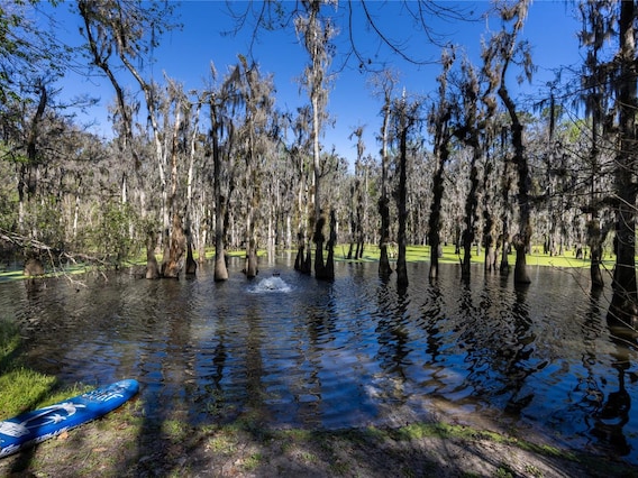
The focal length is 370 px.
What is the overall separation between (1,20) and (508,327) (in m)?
16.0

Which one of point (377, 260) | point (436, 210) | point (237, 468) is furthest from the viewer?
point (377, 260)

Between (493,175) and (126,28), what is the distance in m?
48.9

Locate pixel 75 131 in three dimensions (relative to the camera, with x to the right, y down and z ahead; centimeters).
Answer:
(-1438, -634, 2154)

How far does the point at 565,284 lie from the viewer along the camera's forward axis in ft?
82.6

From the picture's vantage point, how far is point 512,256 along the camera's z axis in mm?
46564

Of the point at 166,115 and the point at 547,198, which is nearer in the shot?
the point at 547,198

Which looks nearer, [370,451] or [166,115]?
[370,451]

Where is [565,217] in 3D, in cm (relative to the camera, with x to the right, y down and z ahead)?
(2985, -266, 4589)

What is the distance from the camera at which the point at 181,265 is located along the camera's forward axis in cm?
2642

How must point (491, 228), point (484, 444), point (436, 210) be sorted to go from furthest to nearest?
point (491, 228) > point (436, 210) > point (484, 444)

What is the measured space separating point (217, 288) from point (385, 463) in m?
17.8

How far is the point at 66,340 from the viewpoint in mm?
10664

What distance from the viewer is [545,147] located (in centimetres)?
3105

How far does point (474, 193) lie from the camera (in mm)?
25841

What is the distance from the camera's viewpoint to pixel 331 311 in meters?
15.6

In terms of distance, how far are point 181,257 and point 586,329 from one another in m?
23.1

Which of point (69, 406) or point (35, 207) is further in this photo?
point (35, 207)

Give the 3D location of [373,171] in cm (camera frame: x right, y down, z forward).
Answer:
(1066, -1339, 7345)

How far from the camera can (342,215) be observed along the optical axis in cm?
7729

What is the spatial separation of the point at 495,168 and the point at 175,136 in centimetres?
4096

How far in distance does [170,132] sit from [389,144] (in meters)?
22.0

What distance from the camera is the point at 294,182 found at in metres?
54.3
